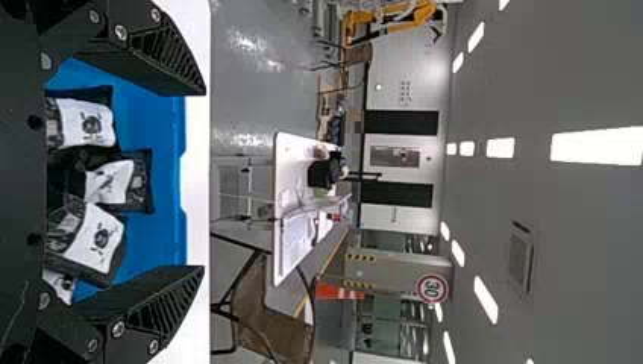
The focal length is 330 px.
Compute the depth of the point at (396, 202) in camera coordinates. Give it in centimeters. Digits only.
939.6
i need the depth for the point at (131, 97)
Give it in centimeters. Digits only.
43.7
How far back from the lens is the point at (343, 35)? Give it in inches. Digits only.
224.6
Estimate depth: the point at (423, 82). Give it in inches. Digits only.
361.1
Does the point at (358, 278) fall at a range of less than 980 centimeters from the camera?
yes
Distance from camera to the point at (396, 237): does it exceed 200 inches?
yes
